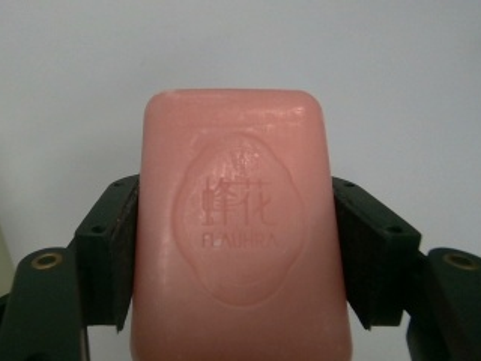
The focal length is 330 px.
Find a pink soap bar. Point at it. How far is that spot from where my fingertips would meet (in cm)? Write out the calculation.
Where the fingertips would meet: at (223, 202), depth ≈ 11.4 cm
Pink soap bar: at (241, 297), depth ≈ 7.3 cm
Forward = object depth - fingertip depth = 7.3 - 11.4 = -4.1 cm
Right of the fingertips ≈ 0.1 cm
Down from the fingertips ≈ 1.9 cm
Total distance = √(forward² + right² + down²) = √((-4.1)² + 0.1² + 1.9²) = 4.5 cm
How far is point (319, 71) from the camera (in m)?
0.22
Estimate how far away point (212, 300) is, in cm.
7.3
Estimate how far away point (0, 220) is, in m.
0.17
